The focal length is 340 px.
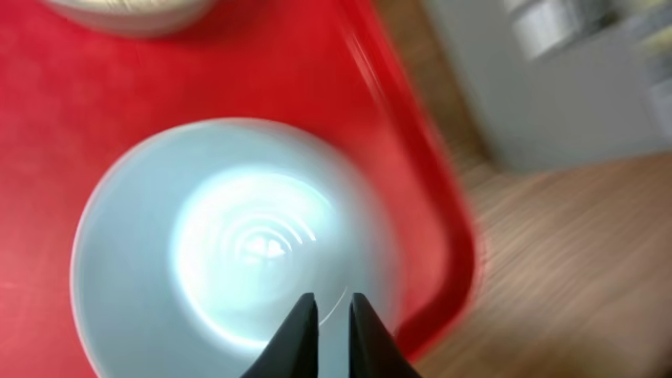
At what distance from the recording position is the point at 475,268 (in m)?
0.221

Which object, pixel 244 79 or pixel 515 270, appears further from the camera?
pixel 515 270

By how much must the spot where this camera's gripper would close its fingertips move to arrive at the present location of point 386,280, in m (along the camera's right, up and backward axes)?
(0.031, -0.021, -0.110)

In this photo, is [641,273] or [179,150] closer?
[179,150]

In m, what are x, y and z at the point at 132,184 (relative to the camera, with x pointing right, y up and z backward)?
(-0.097, 0.003, -0.161)

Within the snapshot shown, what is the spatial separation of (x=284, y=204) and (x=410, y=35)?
0.139m

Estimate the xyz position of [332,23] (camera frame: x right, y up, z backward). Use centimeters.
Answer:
(-0.3, 10.0, -20.3)

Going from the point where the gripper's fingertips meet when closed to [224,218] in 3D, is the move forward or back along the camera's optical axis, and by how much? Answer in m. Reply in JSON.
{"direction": "forward", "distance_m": 0.079}

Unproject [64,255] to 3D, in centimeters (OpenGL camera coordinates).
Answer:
(-12.8, -3.1, -15.8)

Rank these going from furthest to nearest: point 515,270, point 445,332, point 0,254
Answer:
1. point 515,270
2. point 445,332
3. point 0,254

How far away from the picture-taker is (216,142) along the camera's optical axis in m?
0.176

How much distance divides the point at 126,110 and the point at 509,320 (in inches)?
10.64

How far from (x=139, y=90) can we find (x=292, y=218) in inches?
3.98

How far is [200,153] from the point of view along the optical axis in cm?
17.3

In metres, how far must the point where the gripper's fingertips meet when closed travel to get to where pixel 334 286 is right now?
0.097

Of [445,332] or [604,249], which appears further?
[604,249]

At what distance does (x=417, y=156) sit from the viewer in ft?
0.713

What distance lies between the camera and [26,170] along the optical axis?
15.5cm

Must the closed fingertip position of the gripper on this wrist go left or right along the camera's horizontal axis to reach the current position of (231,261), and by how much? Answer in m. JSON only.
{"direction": "left", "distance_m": 0.053}

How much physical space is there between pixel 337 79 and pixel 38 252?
0.572 ft

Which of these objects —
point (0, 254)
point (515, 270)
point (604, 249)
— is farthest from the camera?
point (604, 249)

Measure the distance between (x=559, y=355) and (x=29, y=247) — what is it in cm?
33.3

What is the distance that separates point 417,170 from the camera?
21.8 centimetres

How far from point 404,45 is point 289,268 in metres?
0.157

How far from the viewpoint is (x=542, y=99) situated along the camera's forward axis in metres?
0.203

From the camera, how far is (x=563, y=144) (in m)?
0.206

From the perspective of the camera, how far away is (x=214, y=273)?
0.171 meters
